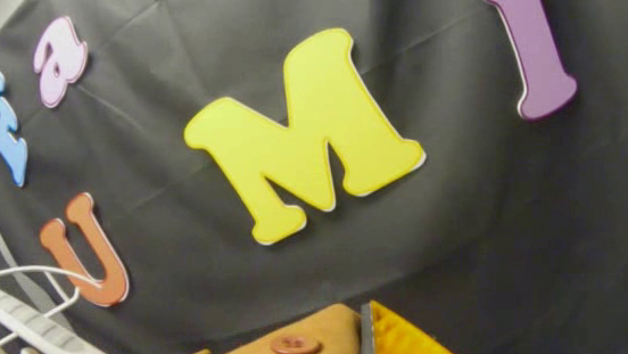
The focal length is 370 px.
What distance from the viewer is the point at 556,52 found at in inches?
18.39

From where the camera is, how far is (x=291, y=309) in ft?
2.157

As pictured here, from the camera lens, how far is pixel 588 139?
1.613 ft

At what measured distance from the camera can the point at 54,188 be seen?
73.2 centimetres

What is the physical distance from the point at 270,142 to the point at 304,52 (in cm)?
17.6

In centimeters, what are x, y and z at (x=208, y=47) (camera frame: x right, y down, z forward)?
(-19.7, -26.3, 60.5)

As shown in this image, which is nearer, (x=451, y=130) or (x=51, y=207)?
(x=451, y=130)

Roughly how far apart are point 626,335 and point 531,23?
86.7cm

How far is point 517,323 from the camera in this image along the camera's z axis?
1.999 feet

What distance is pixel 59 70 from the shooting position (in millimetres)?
669

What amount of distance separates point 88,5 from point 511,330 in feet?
4.082

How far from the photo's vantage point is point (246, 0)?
0.576 metres

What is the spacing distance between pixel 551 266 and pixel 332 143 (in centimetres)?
49.0

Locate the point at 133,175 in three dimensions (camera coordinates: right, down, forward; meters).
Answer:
(-0.367, 0.000, 0.676)

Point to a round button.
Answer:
[296, 343]

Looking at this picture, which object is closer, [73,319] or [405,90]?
[405,90]

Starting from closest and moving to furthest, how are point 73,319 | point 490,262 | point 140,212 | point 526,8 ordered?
point 526,8
point 490,262
point 140,212
point 73,319

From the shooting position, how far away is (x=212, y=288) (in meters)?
0.690
